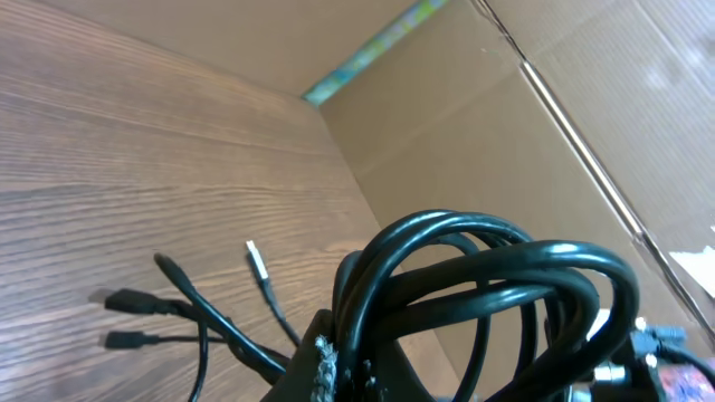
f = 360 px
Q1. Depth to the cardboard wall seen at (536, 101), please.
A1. 0.693 m

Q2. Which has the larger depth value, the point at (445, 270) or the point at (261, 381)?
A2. the point at (261, 381)

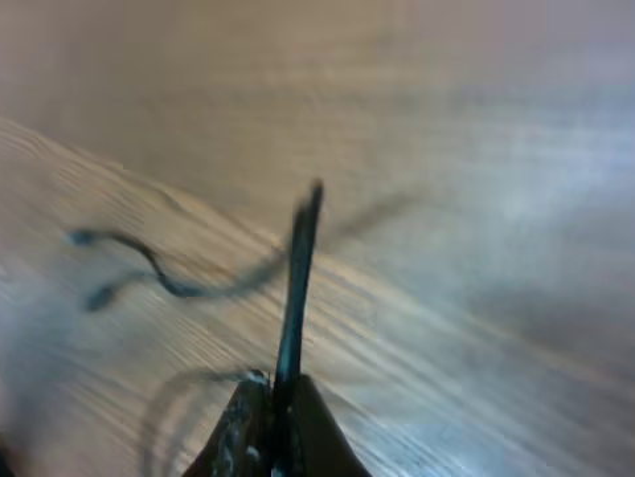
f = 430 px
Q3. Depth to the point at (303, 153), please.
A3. 0.257 m

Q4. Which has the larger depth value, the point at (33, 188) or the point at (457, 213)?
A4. the point at (33, 188)

